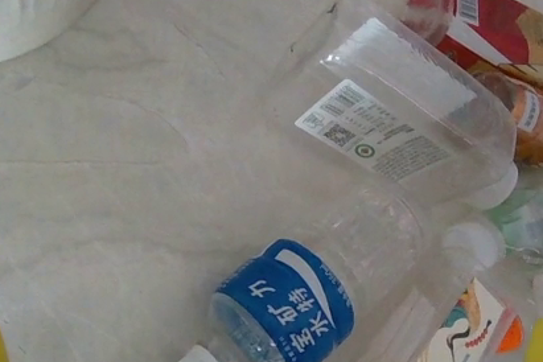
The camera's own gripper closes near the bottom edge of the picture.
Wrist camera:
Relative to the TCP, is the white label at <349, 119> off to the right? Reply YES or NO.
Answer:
YES
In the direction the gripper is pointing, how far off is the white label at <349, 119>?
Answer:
8.6 inches
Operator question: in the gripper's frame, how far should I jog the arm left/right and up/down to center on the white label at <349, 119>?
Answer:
right 2.1 inches and down 1.9 inches
